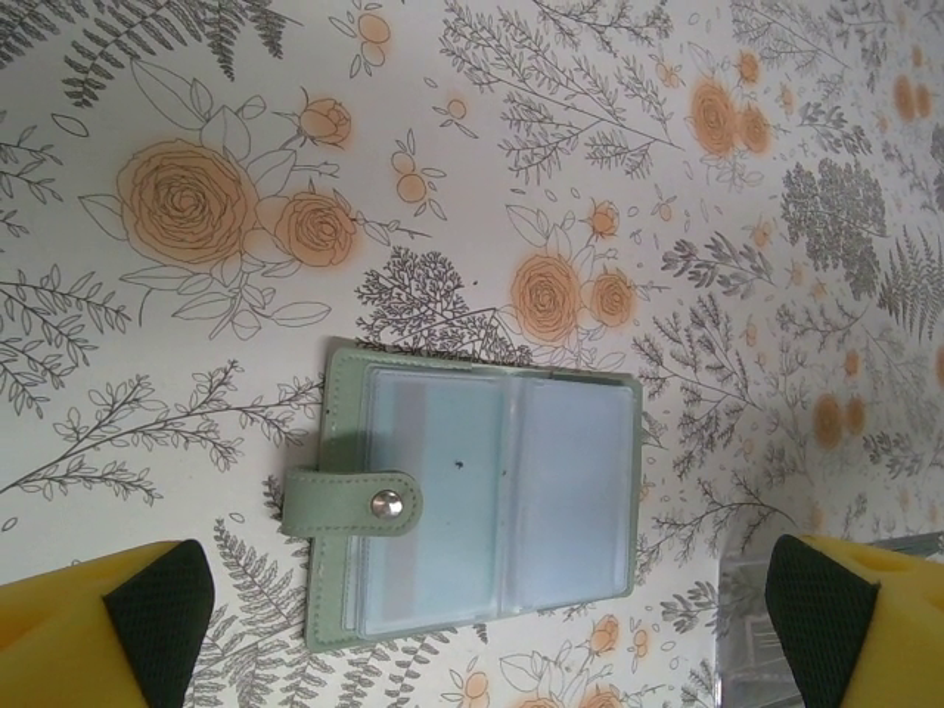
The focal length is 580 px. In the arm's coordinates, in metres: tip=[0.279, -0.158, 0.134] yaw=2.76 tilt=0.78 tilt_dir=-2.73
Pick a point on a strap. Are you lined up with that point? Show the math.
Strap: at (326, 502)
Spot straight below the gripper: (295, 487)
Gap right in the image: about 0.009 m
Gap up in the image: about -0.005 m
Image right, in the arm's axes = (cos(yaw), sin(yaw)) = (cos(2.76), sin(2.76)) = (-0.928, 0.372)
Image up, in the arm's axes = (-sin(yaw), cos(yaw)) = (-0.372, -0.928)
Move = gap right * image right + gap up * image up = 0.009 * (-0.928, 0.372) + (-0.005) * (-0.372, -0.928) = (-0.006, 0.008) m
New position = tip + move = (0.279, -0.158) + (-0.006, 0.008) = (0.273, -0.150) m
Length of the move = sqrt((-0.006)^2 + 0.008^2) = 0.010 m
Lined up (within 0.02 m)? 0.010 < 0.02, so yes
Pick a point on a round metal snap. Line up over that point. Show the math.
Round metal snap: at (385, 505)
Spot straight below the gripper: (295, 487)
Gap right in the image: about 0.026 m
Gap up in the image: about -0.007 m
Image right, in the arm's axes = (cos(yaw), sin(yaw)) = (cos(2.76), sin(2.76)) = (-0.928, 0.372)
Image up, in the arm's axes = (-sin(yaw), cos(yaw)) = (-0.372, -0.928)
Move = gap right * image right + gap up * image up = 0.026 * (-0.928, 0.372) + (-0.007) * (-0.372, -0.928) = (-0.022, 0.016) m
New position = tip + move = (0.279, -0.158) + (-0.022, 0.016) = (0.257, -0.142) m
Length of the move = sqrt((-0.022)^2 + 0.016^2) = 0.027 m
Lined up before moving (within 0.02 m)? 0.027 >= 0.02, so no
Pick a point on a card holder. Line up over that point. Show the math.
Card holder: at (512, 486)
Spot straight below the gripper: (295, 487)
Gap right in the image: about 0.090 m
Gap up in the image: about -0.009 m
Image right, in the arm's axes = (cos(yaw), sin(yaw)) = (cos(2.76), sin(2.76)) = (-0.928, 0.372)
Image up, in the arm's axes = (-sin(yaw), cos(yaw)) = (-0.372, -0.928)
Move = gap right * image right + gap up * image up = 0.090 * (-0.928, 0.372) + (-0.009) * (-0.372, -0.928) = (-0.080, 0.042) m
New position = tip + move = (0.279, -0.158) + (-0.080, 0.042) = (0.199, -0.116) m
Length of the move = sqrt((-0.080)^2 + 0.042^2) = 0.090 m
Lined up before moving (within 0.02 m)? 0.090 >= 0.02, so no
